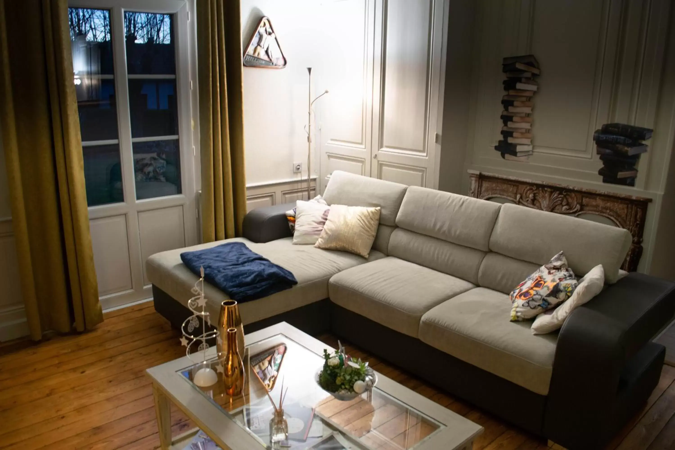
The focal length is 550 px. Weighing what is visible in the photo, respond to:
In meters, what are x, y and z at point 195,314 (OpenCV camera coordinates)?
(-0.57, 0.36, 2.19)

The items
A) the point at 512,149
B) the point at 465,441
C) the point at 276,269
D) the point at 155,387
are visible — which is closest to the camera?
the point at 465,441

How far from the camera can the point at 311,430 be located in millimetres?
1982

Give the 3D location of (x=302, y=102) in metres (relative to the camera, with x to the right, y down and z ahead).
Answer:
(-0.30, -1.06, 4.72)

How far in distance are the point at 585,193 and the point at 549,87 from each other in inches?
30.5

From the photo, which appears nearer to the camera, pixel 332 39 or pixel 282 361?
pixel 282 361

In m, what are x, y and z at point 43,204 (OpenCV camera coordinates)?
(-1.76, -0.12, 3.28)

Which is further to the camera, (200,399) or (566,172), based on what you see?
(566,172)

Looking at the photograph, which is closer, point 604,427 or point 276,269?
point 604,427

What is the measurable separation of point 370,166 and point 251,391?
276cm

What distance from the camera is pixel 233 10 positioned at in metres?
3.89

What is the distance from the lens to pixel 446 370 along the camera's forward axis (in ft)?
9.18

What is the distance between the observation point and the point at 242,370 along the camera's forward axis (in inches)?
86.7

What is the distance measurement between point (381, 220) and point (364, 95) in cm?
126

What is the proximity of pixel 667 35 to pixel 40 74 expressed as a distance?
361cm

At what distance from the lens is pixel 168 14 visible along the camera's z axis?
12.4ft

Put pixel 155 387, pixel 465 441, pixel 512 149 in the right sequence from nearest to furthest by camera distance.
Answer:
pixel 465 441
pixel 155 387
pixel 512 149

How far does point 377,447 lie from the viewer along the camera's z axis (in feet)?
6.31

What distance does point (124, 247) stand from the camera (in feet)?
12.6

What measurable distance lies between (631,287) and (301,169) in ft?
9.48

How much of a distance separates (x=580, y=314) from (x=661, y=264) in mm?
1446

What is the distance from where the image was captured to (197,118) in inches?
159

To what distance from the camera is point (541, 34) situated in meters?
3.74
